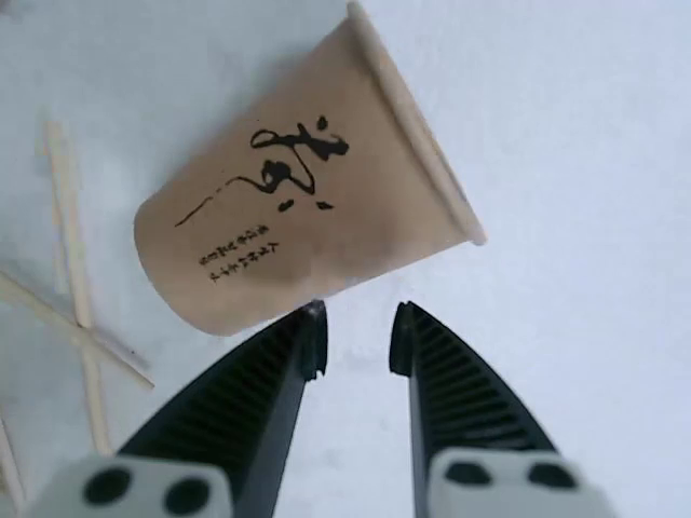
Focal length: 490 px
> The point at 484,404 is how far from the point at 238,366, in cm?
about 5.2 centimetres
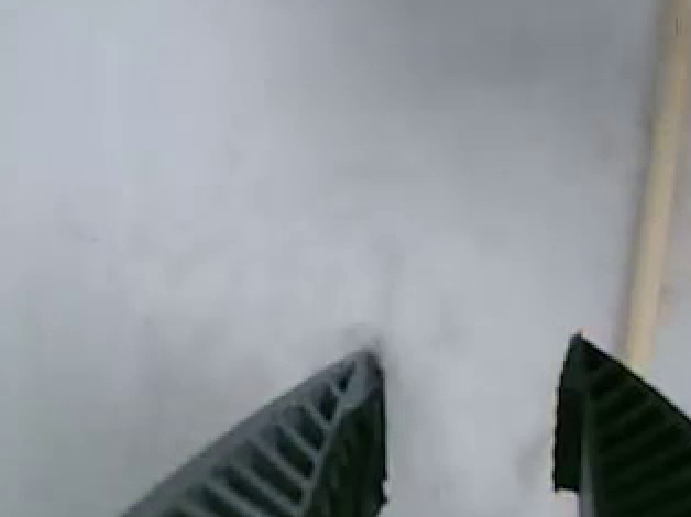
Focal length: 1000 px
> The point at 417,513 is how far from the point at 362,111, in cm?
about 7.8 centimetres
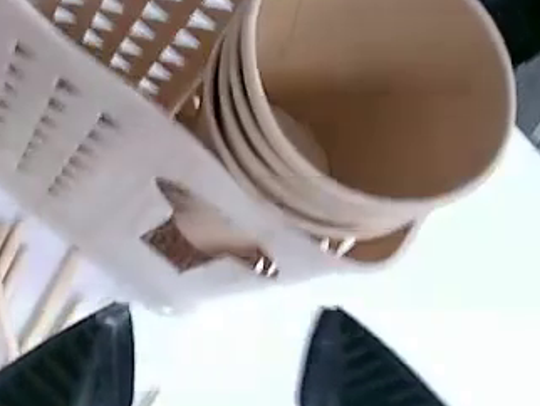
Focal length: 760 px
> The point at 275,151 is how far from the point at 259,275, in cm?
about 7.6 centimetres
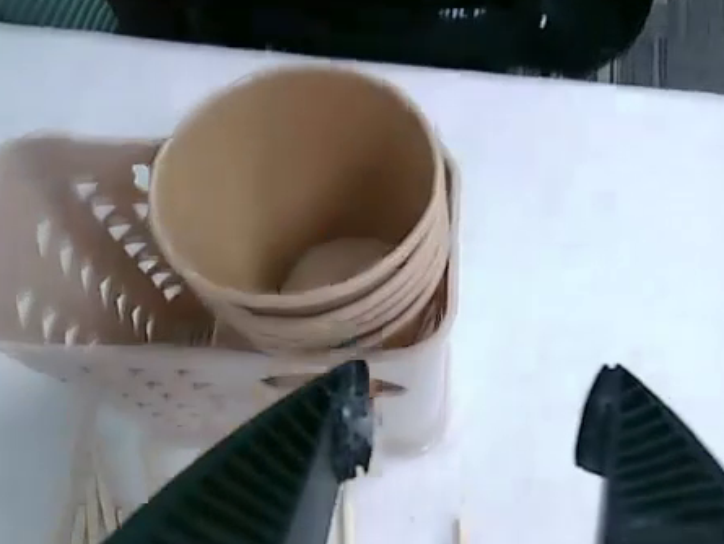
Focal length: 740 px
> The point at 550,494 is how far from the point at 160,56, in cm?
about 35.5 centimetres
